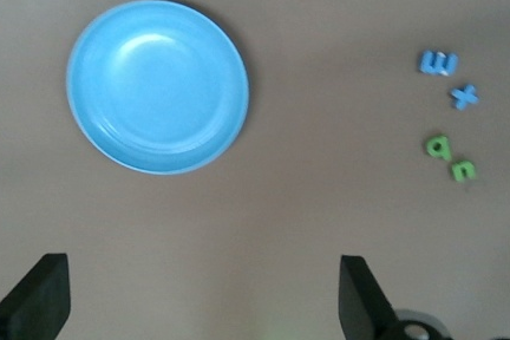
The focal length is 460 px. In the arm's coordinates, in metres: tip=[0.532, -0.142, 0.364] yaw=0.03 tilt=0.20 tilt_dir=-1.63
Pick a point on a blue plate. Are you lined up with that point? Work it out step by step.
Blue plate: at (156, 77)
Going straight down, the gripper lands at: (228, 73)
Error right in the picture ≈ -0.081 m
Error up in the picture ≈ -0.005 m
Picture right, in the arm's axes = (cos(yaw), sin(yaw)) = (cos(0.03), sin(0.03)) = (1.000, 0.030)
Picture up, in the arm's axes = (-sin(yaw), cos(yaw)) = (-0.030, 1.000)
Move = error right × picture right + error up × picture up = -0.081 × (1.000, 0.030) + (-0.005) × (-0.030, 1.000) = (-0.081, -0.007) m
Target = tip + move = (0.532, -0.142) + (-0.081, -0.007) = (0.451, -0.149) m
Length of the move = √((-0.081)² + (-0.007)²) = 0.081 m
Lined up (within 0.02 m)? 0.081 ≥ 0.02, so no
